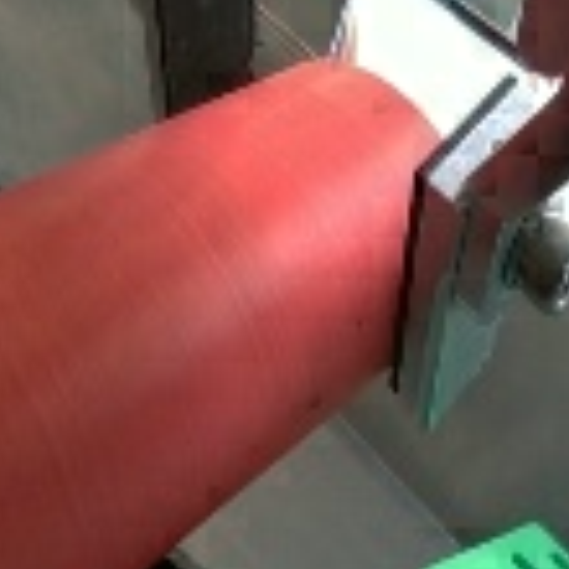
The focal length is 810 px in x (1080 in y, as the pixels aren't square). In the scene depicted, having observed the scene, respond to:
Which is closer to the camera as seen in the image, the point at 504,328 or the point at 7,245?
the point at 7,245

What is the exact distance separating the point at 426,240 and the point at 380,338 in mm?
14

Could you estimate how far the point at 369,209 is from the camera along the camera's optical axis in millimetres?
117

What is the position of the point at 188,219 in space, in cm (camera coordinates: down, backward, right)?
(-0.6, -10.6, -1.2)

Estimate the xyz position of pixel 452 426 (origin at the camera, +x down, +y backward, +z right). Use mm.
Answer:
(71, -528, 110)

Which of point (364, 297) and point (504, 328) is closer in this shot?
point (364, 297)

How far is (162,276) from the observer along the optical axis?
0.102m

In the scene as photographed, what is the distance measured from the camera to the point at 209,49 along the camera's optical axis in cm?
14.9

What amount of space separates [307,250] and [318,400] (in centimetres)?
1.6

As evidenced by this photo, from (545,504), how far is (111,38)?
1.145 ft

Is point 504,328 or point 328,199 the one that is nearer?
point 328,199

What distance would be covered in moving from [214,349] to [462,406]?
0.448 m

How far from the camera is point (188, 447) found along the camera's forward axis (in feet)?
0.342

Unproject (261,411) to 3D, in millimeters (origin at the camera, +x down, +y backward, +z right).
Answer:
(13, -109, -3)

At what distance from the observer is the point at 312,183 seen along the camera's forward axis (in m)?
0.114

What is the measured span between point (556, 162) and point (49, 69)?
397 mm

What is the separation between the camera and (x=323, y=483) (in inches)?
16.66

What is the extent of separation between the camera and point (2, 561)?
9.0cm

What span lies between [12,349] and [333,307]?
4.2cm

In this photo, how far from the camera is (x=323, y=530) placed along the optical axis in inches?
14.54

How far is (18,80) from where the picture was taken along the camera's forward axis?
0.430 metres
